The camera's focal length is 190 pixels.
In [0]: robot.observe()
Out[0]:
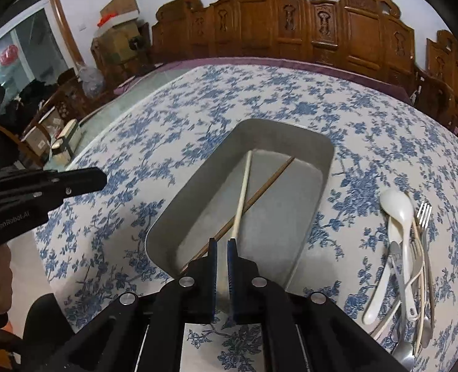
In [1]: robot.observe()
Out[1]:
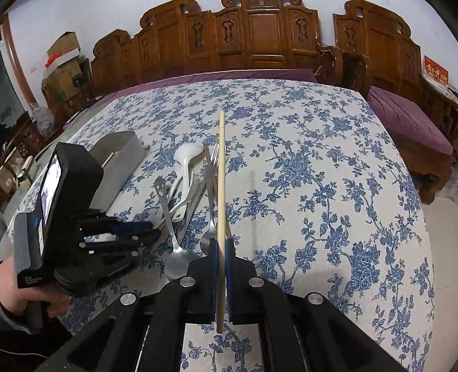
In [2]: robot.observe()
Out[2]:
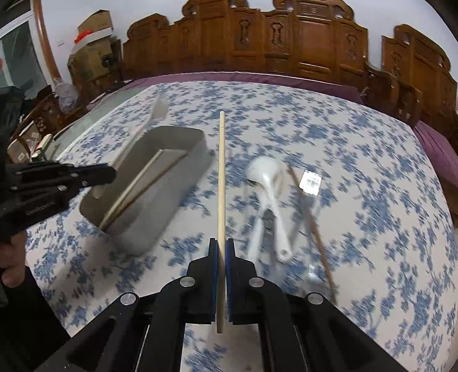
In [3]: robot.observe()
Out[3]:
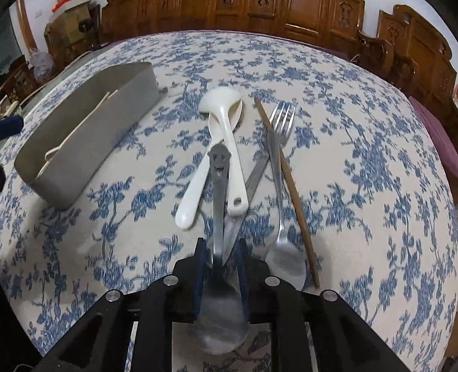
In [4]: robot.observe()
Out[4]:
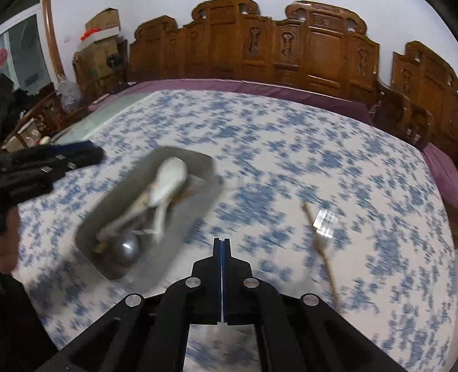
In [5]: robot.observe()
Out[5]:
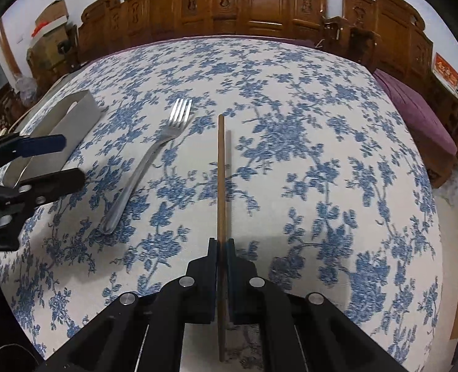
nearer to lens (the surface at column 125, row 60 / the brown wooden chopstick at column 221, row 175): The brown wooden chopstick at column 221, row 175
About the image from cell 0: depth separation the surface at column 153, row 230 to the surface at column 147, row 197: 0.10 m
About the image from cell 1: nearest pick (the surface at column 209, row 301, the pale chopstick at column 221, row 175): The surface at column 209, row 301
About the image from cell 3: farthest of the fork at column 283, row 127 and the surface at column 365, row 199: The fork at column 283, row 127
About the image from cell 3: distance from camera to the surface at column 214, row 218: 0.14 m
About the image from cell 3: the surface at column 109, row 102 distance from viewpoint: 0.15 m
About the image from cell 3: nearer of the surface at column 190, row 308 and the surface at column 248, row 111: The surface at column 190, row 308
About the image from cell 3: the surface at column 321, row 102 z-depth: 0.23 m
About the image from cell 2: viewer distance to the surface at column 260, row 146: 0.34 m
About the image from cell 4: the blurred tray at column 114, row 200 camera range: 0.24 m
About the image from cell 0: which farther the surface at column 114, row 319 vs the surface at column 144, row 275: The surface at column 144, row 275
